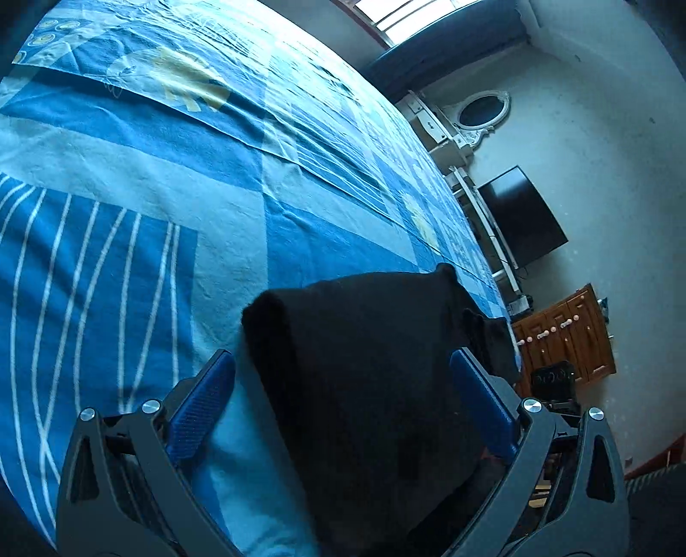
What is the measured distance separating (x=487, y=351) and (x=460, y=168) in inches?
95.27

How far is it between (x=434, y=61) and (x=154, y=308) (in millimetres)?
3517

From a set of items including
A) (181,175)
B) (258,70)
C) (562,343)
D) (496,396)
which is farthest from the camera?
(562,343)

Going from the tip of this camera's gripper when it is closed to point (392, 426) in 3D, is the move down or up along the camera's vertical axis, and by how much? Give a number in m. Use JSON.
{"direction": "down", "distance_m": 0.036}

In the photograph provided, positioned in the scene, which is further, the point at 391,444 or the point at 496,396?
the point at 391,444

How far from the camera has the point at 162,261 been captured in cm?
9.7

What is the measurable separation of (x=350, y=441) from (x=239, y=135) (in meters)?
0.218

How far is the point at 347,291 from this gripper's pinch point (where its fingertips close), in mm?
29

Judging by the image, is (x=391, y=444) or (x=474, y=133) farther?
(x=474, y=133)

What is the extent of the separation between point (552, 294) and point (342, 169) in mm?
2215

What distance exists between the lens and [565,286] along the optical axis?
1.593 metres

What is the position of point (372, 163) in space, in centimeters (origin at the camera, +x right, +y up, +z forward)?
(4.8, 18.4, 39.7)

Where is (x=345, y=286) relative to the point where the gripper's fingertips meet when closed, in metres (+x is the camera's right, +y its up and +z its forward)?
(0.002, 0.029, 0.017)

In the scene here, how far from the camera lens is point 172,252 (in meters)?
0.102

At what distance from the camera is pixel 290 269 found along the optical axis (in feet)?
0.513

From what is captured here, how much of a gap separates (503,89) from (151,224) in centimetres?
364.6

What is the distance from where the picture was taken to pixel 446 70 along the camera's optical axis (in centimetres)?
234.1

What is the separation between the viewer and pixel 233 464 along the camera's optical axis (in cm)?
8.0

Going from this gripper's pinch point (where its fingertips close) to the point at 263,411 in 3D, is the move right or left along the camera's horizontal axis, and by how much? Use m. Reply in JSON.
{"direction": "left", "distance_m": 0.035}

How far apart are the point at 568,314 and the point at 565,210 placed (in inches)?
41.55

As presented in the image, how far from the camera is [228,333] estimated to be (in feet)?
0.356

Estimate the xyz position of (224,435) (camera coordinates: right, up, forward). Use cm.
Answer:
(-4.8, -6.4, 8.5)

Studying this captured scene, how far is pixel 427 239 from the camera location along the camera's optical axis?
42.3cm

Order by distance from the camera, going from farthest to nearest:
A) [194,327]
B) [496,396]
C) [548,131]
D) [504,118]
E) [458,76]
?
1. [458,76]
2. [504,118]
3. [548,131]
4. [194,327]
5. [496,396]

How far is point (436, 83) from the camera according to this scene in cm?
257.0

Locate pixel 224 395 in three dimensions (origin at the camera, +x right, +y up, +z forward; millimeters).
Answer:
(-48, -48, 91)

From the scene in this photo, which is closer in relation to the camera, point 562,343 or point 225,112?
point 225,112
